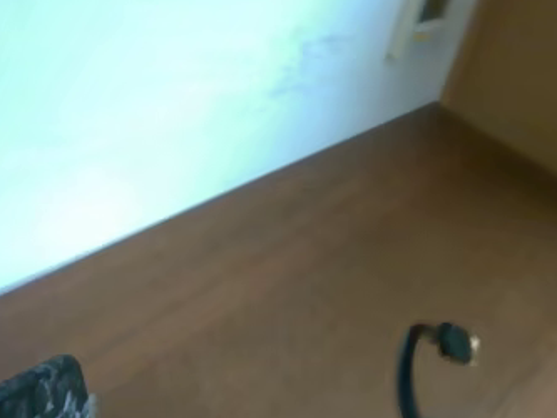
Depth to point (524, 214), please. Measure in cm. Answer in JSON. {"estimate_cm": 78.9}
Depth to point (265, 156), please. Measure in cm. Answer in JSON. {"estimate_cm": 73.0}
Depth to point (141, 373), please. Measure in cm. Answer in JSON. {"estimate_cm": 51.2}
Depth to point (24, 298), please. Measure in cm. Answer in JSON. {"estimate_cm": 55.6}
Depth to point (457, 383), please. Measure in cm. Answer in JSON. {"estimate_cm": 54.5}
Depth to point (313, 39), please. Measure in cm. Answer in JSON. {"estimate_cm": 65.6}
